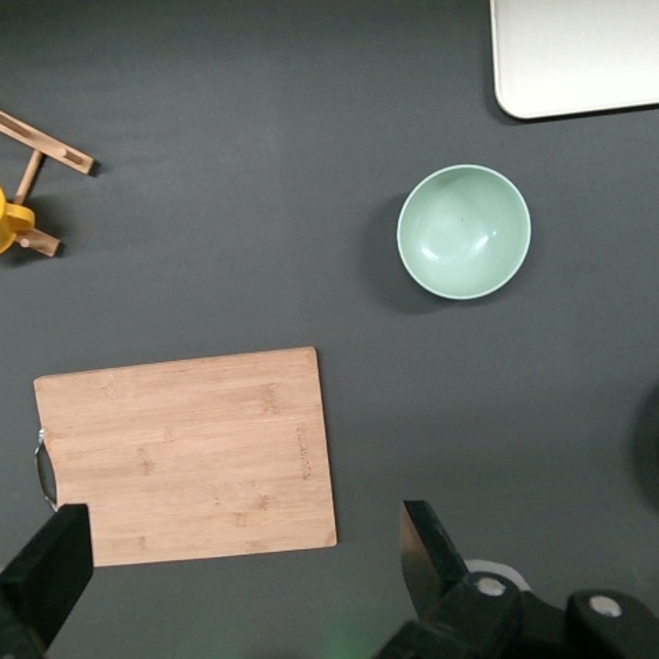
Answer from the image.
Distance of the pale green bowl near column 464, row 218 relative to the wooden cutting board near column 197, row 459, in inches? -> About 15.9 inches
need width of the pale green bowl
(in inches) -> About 5.2 inches
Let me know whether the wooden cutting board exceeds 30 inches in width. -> No
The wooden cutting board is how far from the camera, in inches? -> About 24.5 inches
